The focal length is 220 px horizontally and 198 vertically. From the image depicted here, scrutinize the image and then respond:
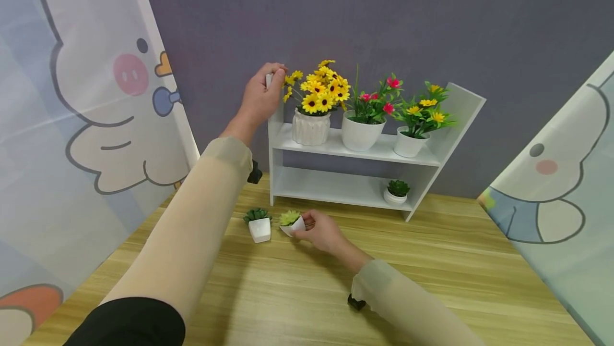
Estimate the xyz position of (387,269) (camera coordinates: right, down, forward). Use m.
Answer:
(0.136, 0.184, 0.373)

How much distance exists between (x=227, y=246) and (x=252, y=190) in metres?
0.235

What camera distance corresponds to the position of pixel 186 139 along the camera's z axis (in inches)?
26.04

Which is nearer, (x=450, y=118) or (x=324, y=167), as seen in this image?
(x=450, y=118)

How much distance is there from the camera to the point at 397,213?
66.5 centimetres

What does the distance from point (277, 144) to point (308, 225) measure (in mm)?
243

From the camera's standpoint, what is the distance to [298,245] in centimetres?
54.4

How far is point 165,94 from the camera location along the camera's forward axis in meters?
0.543

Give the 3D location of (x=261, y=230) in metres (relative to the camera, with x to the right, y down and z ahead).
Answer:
(-0.115, 0.155, 0.524)

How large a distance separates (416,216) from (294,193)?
37.7 centimetres

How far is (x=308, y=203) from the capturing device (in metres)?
0.673

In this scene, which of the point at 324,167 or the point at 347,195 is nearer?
the point at 347,195

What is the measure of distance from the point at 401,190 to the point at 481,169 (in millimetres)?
1396

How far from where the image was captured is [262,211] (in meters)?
0.543

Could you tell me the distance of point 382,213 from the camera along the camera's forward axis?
661 mm

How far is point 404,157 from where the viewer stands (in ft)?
1.722

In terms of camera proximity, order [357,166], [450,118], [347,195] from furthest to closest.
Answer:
[357,166], [347,195], [450,118]

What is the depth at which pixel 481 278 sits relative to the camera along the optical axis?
507 millimetres

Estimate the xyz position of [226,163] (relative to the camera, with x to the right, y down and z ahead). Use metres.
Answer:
(-0.125, -0.016, 0.329)

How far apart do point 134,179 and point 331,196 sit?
1.615 ft

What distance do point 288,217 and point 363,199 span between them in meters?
0.235

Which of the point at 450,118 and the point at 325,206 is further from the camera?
the point at 325,206

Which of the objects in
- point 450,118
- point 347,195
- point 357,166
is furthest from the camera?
point 357,166
